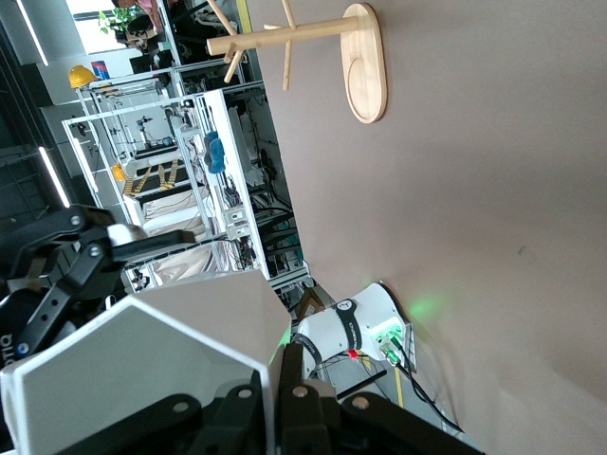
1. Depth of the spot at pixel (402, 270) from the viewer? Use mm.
860 millimetres.
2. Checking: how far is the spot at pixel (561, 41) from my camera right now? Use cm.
39 centimetres.
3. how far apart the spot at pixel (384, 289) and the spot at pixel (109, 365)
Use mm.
856 millimetres.
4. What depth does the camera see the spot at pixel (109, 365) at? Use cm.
14 centimetres.
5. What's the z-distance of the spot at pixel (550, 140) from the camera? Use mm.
431 millimetres.
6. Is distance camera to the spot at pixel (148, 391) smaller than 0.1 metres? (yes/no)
No.
